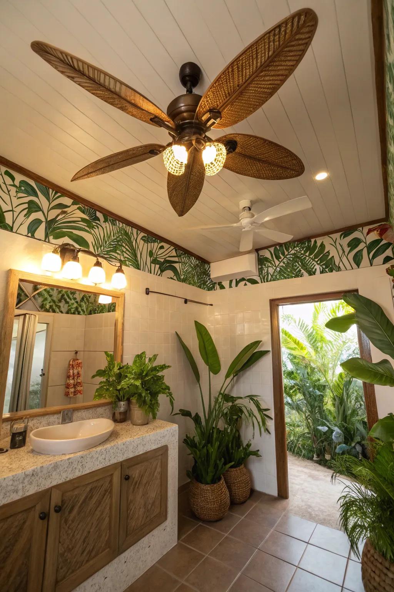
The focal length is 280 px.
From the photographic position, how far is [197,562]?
193cm

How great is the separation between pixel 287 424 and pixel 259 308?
201 centimetres

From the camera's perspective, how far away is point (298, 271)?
307 cm

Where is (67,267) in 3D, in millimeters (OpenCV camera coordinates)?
(-956, -209, 2051)

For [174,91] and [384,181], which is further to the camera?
[384,181]

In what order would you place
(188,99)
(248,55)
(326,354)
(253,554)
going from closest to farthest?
1. (248,55)
2. (188,99)
3. (253,554)
4. (326,354)

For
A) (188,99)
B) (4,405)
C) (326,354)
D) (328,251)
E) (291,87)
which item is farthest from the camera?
(326,354)

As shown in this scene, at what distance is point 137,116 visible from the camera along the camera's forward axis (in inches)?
41.7

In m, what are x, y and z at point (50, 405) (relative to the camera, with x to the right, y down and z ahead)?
(-1.03, 0.76, 1.94)

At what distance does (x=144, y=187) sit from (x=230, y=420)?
7.70 feet

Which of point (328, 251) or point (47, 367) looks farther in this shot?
point (328, 251)

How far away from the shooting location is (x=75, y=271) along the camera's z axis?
207cm

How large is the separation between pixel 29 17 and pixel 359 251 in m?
2.84

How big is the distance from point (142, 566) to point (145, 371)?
1247 mm

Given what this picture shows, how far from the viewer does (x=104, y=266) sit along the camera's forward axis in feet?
7.97

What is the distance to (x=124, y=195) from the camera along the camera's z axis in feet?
7.39

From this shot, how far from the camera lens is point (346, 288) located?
273 centimetres

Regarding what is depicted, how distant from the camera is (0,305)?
177 centimetres

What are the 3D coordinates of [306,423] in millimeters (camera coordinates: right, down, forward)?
(1537, 1784, 3873)

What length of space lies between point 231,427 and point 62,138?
2.83m

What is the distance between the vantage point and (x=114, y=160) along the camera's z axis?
1292mm

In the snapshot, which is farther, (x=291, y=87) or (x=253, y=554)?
(x=253, y=554)

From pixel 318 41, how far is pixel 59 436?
8.37 ft
